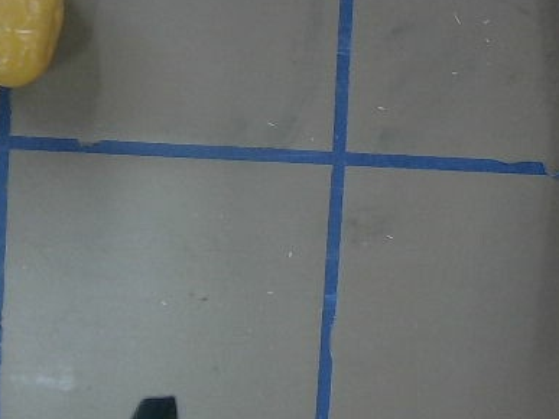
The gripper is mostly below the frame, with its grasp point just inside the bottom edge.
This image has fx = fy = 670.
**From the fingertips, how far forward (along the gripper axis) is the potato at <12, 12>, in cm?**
27.5 cm.

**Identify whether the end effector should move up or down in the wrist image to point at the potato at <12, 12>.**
Up.

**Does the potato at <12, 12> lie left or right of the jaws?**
Left.

